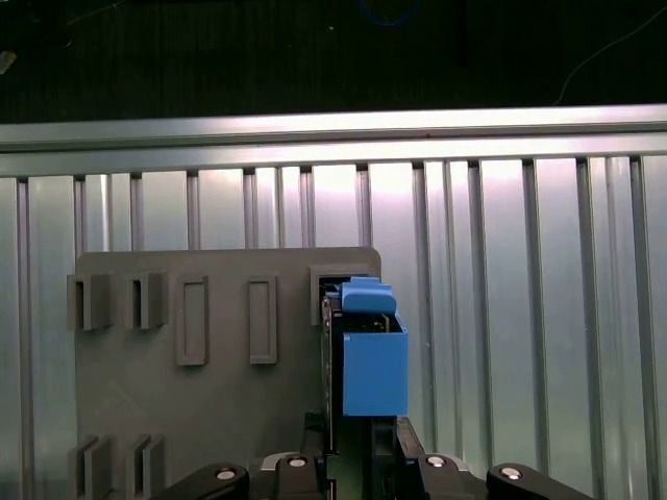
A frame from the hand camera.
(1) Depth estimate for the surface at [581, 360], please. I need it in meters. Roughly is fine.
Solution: 0.29
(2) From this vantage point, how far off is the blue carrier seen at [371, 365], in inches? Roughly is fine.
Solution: 5
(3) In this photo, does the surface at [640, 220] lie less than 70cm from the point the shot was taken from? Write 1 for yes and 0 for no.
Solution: 1
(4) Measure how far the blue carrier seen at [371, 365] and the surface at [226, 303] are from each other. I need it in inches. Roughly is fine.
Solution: 7
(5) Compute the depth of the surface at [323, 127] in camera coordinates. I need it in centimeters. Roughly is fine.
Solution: 29
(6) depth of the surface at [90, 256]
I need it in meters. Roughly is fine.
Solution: 0.28
